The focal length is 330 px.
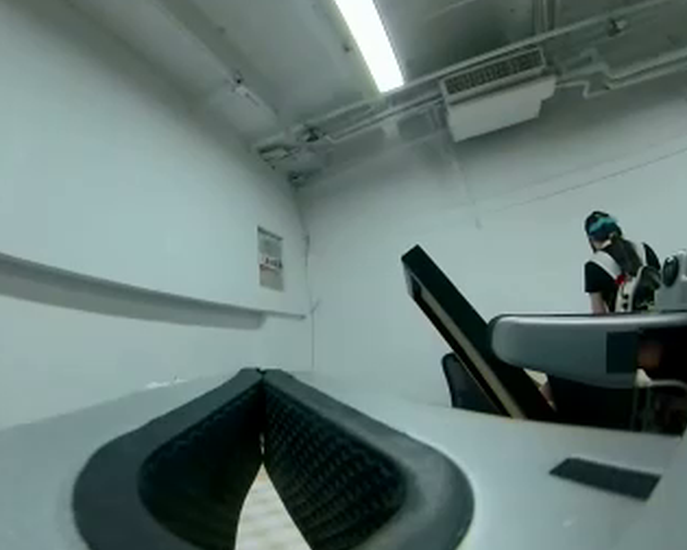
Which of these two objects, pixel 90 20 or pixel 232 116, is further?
pixel 232 116

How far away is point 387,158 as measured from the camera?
3394 mm

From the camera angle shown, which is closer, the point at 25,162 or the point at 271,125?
the point at 25,162

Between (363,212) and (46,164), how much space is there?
9.257ft

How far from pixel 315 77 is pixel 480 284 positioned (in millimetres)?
2311

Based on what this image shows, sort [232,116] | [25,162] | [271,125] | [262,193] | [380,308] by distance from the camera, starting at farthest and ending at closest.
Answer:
[380,308], [262,193], [271,125], [232,116], [25,162]

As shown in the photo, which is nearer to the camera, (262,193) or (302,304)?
(262,193)

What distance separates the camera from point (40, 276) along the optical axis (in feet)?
3.715

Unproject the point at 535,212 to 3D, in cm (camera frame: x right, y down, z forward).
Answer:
(175.9, -49.9, 290.1)

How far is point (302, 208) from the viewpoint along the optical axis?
363.2 centimetres

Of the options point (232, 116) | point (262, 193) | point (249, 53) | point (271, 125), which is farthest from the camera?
point (262, 193)

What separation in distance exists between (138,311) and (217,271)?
638 mm

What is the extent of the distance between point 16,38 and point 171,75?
1.172 metres

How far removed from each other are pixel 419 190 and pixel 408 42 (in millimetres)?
1397

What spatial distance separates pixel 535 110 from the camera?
8.864 ft

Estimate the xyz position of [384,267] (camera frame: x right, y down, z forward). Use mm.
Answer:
(400, -70, 3259)

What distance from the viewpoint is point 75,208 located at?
1.207 m

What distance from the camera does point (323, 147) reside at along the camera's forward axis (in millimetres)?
3189

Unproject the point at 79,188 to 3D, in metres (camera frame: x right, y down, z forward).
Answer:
(-1.280, -0.386, 1.232)

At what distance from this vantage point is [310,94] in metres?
2.661

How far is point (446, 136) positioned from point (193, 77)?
2521mm

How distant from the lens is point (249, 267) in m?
2.561

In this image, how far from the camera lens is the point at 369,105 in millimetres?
2847
